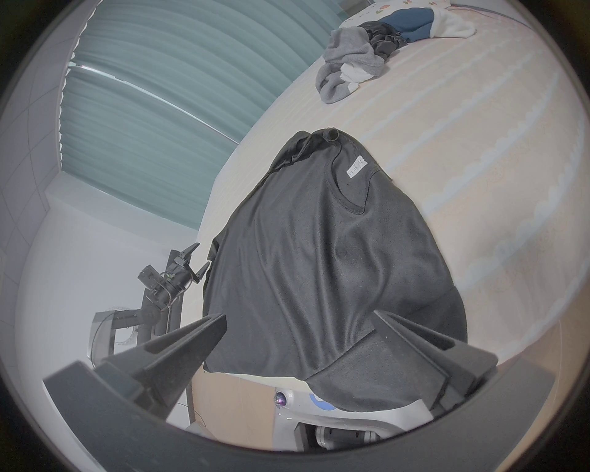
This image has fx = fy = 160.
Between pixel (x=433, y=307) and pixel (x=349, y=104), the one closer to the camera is pixel (x=433, y=307).
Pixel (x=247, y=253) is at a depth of 33.9 centimeters.
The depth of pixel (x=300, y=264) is 21.3 centimeters.
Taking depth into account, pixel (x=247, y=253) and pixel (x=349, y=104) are 39.3 centimeters apart.
